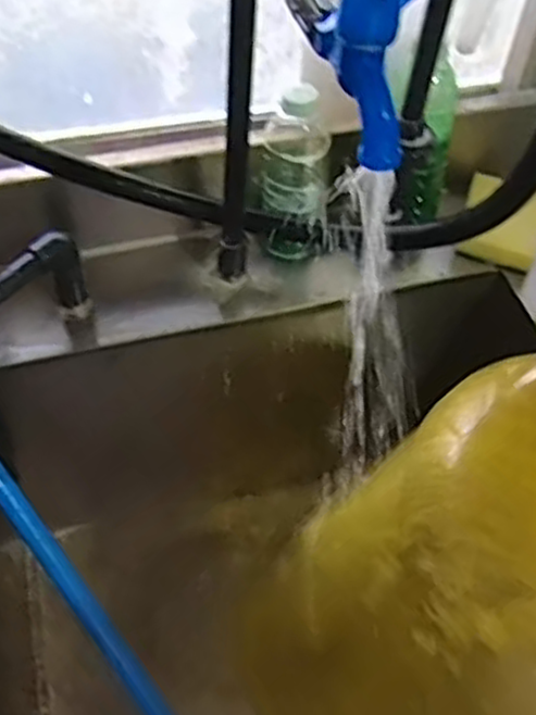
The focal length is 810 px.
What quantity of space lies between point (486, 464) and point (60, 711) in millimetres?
608

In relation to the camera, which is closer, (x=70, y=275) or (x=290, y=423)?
(x=70, y=275)

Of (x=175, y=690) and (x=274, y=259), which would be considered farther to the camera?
(x=175, y=690)

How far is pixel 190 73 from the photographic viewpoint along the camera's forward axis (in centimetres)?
81.9

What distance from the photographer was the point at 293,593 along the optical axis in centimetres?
63.1

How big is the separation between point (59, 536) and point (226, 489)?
21.5cm

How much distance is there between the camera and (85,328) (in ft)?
2.595

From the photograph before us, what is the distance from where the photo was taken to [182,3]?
75.7 centimetres

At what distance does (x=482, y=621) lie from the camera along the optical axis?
1.439ft

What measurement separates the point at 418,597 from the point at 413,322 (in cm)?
41.5

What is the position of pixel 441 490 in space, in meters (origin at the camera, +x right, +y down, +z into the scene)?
(0.099, 0.075, 0.465)

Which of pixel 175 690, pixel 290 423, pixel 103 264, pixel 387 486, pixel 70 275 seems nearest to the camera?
pixel 387 486

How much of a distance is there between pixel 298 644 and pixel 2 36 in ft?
1.954

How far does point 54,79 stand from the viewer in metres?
0.788

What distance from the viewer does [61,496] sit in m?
0.977

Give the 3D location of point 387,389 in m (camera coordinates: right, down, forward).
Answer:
(0.070, 0.018, 0.477)

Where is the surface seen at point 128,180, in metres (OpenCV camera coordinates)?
(-0.123, -0.156, 0.703)

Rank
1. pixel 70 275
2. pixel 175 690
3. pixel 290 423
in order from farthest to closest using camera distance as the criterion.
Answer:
pixel 290 423, pixel 175 690, pixel 70 275

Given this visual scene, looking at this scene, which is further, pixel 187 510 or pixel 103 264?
pixel 187 510

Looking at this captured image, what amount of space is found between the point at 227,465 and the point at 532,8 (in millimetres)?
644

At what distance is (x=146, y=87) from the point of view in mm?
816

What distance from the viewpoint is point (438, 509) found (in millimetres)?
463

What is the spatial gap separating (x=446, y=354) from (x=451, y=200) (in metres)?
0.165
